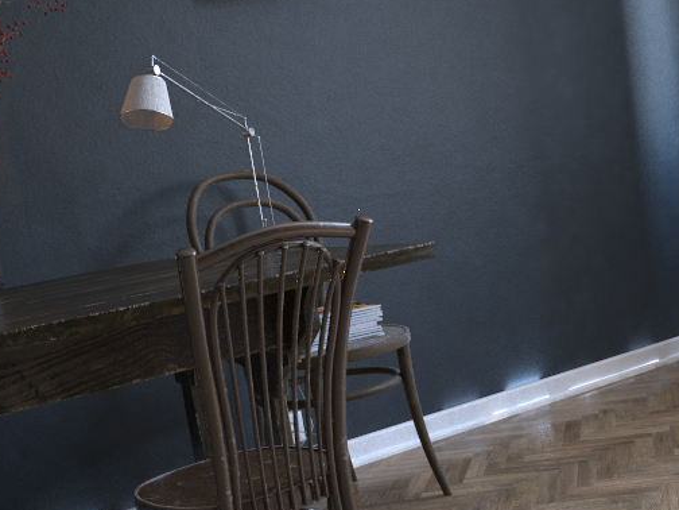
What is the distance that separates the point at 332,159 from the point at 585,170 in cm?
103

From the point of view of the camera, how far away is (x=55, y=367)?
82.5 inches

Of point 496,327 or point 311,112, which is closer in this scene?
point 311,112

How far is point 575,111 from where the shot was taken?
4106mm

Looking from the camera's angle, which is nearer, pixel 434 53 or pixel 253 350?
pixel 253 350

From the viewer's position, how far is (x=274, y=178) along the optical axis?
3352 mm

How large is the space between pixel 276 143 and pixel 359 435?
35.5 inches

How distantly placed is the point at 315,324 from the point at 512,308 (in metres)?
1.78

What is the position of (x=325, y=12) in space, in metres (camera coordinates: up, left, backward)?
(0.71, 0.04, -3.58)

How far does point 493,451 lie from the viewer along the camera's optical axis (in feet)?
11.3

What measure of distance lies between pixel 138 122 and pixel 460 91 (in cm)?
139

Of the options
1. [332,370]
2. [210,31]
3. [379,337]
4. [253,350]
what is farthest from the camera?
[210,31]

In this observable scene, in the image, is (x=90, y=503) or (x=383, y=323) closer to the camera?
(x=90, y=503)

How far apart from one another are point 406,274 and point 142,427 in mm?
963

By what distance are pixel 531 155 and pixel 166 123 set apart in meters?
1.62

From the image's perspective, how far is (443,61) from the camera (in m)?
3.81

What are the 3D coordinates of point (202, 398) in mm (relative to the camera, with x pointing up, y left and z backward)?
(-213, 202, -1783)

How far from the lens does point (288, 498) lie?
6.17 ft

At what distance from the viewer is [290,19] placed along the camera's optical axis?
11.5ft

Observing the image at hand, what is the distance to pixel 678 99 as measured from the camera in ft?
14.4

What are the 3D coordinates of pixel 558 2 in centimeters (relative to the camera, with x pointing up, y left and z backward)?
(86, -74, -407)

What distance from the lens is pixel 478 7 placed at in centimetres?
389

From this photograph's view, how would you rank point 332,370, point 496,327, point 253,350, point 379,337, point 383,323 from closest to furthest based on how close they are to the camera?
point 332,370 < point 253,350 < point 379,337 < point 383,323 < point 496,327
